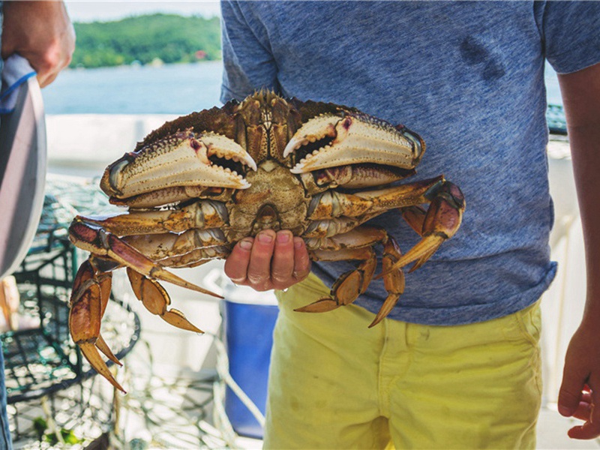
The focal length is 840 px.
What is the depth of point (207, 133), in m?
0.57
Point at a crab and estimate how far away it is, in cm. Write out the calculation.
Location: (255, 196)
Edge pixels: (72, 241), (441, 175)
Size in the image = sqrt((441 - 72)^2 + (241 - 175)^2) = 375 px
Real size: about 26.0 cm
Depth = focal length * real size / size in the image = 840 * 26.0 / 375 = 58.2 cm
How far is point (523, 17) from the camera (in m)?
0.59
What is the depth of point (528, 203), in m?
0.62
